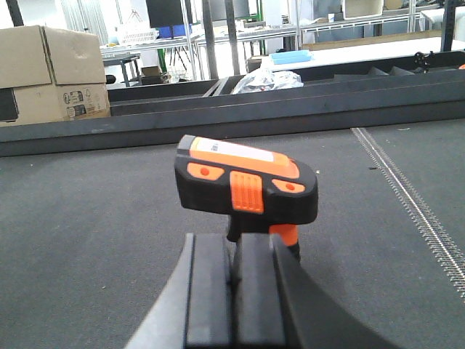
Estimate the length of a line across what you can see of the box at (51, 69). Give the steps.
Real size ≈ 22.2 cm
Opposite edges: (48, 27), (55, 121)
Size in the image = sqrt((55 - 48)^2 + (121 - 27)^2) = 94 px
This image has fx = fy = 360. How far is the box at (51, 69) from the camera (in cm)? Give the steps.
Distance from the camera = focal length * real size / size in the image = 360 * 22.2 / 94 = 85.0 cm
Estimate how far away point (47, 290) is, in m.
0.43
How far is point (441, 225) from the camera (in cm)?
44.2
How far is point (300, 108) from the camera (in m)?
0.80
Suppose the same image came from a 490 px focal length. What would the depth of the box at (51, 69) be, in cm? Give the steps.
Distance from the camera = focal length * real size / size in the image = 490 * 22.2 / 94 = 115.7 cm
